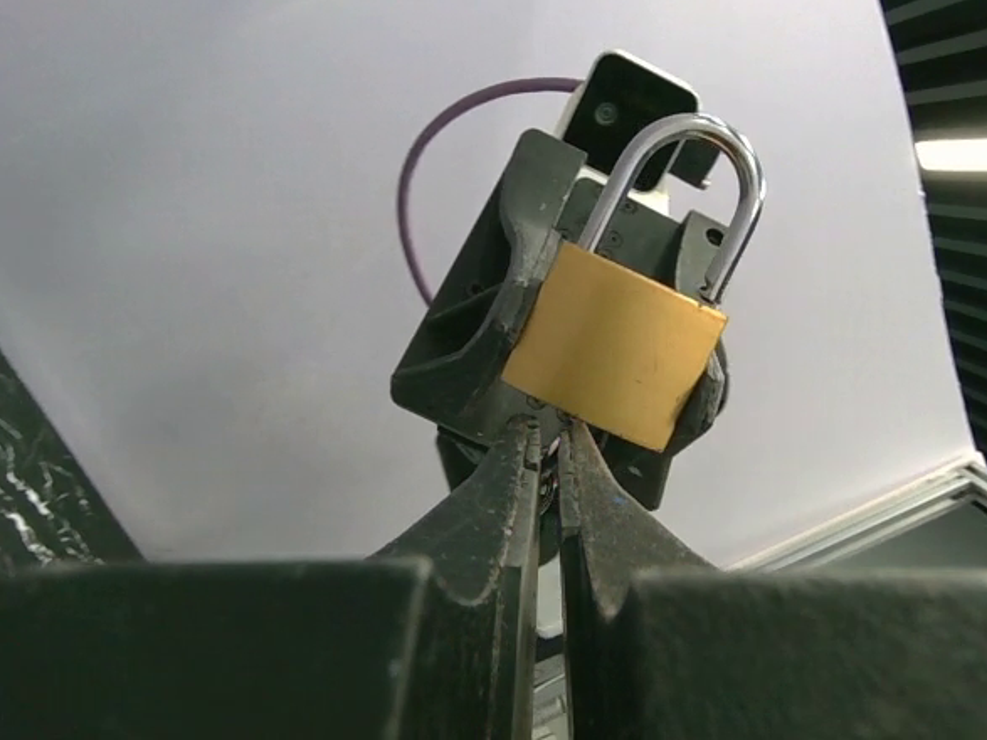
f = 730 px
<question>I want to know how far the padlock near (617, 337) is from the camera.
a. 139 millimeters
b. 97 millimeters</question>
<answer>a.</answer>
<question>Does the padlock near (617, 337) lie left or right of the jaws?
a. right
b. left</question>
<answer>a.</answer>
